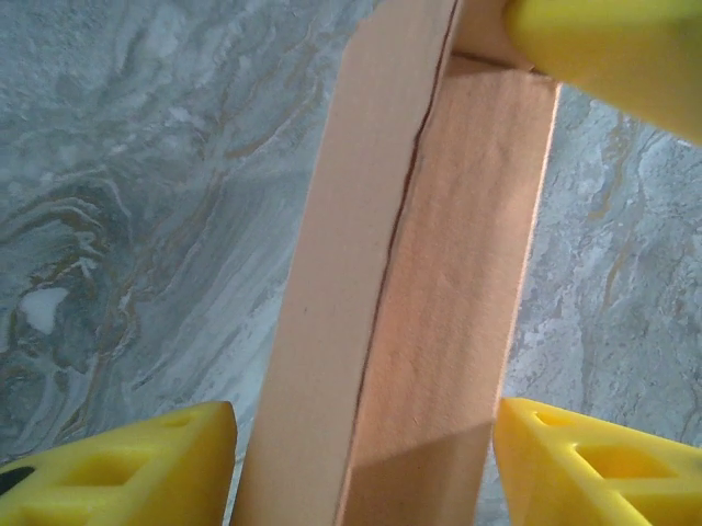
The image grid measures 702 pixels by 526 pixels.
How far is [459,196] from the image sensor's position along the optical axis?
0.251 ft

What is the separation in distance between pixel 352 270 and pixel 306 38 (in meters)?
0.147

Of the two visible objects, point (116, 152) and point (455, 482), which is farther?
point (116, 152)

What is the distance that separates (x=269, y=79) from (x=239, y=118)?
0.070 feet

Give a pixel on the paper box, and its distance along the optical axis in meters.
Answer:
[417,274], 0.074 meters

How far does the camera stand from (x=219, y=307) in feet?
0.616

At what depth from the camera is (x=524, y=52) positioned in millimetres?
73

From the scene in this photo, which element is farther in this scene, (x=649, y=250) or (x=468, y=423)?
(x=649, y=250)

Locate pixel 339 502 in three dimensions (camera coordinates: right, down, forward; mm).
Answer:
(-3, 38, 68)

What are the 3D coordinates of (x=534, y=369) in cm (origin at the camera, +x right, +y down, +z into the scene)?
(7.8, 4.6, 18.6)

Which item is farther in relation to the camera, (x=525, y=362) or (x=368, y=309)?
(x=525, y=362)

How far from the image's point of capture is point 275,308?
0.615ft

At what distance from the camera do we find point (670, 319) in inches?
7.30

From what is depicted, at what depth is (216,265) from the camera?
188 mm

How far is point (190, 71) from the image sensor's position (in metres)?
0.187

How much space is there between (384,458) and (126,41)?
0.668 feet

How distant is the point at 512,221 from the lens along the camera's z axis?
80mm

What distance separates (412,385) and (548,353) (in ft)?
0.444
